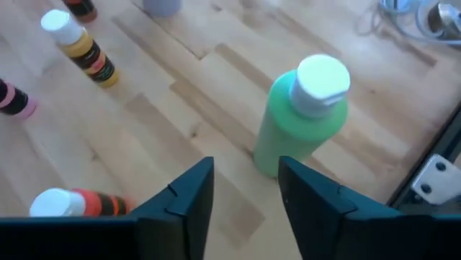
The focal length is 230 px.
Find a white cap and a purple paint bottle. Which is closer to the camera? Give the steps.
White cap: at (319, 89), depth ~ 11.7 cm
Purple paint bottle: at (18, 105), depth ~ 27.5 cm
Depths: 11.7 < 27.5
Closer to the camera: white cap
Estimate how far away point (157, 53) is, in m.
0.33
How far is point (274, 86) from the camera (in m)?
0.15
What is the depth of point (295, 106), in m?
0.14
